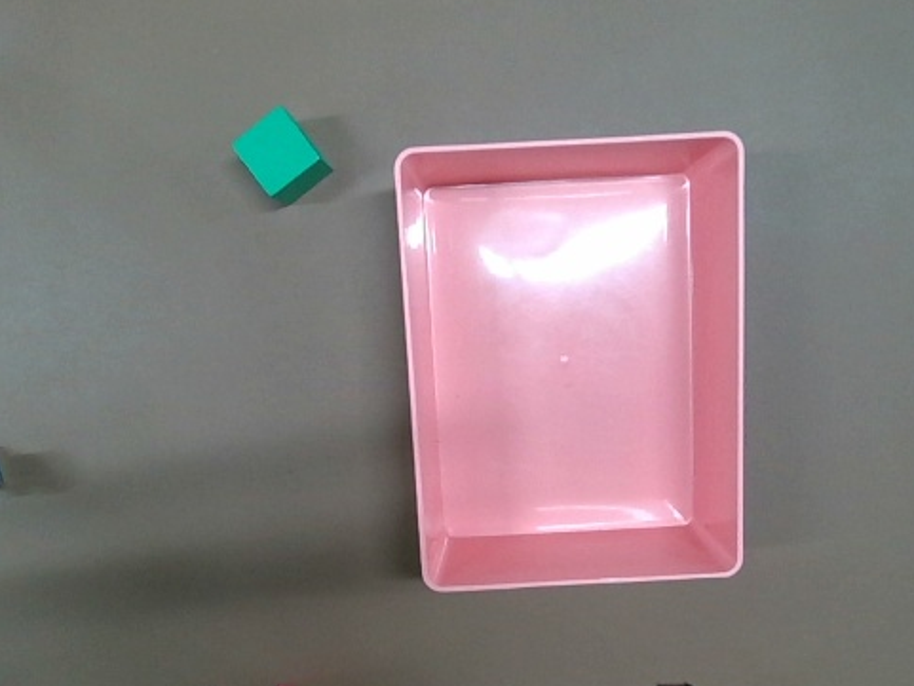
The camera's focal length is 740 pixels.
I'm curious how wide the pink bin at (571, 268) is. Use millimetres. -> Around 251 mm across.
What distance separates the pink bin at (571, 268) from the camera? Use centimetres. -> I'd estimate 61.1 cm.
